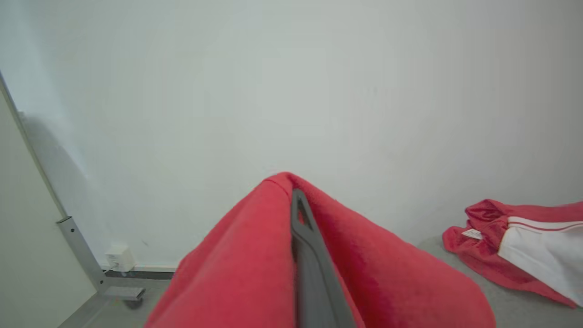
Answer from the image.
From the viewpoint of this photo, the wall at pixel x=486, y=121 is 19.6 inches away.
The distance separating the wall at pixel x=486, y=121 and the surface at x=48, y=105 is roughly 51.8 inches.
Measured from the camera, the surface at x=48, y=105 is 28.4 inches away.
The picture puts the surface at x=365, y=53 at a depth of 19.6 inches.
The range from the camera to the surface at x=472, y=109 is 19.5 inches.
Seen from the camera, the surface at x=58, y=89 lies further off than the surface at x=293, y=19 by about 7.5 inches.
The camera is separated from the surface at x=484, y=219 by 13.3 inches.
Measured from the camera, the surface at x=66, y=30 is 23.8 inches away.
